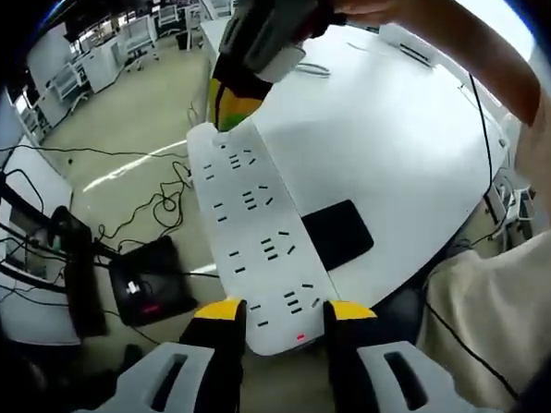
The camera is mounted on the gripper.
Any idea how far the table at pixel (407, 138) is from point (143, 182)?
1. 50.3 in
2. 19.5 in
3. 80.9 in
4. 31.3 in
1. 50.3 in
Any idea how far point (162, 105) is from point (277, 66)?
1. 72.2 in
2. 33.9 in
1. 72.2 in
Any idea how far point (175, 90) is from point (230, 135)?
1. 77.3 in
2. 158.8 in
1. 77.3 in
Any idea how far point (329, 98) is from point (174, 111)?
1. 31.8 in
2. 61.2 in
2. 61.2 in
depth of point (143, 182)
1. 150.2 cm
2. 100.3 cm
2. 100.3 cm
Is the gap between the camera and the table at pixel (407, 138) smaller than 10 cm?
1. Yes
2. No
2. No
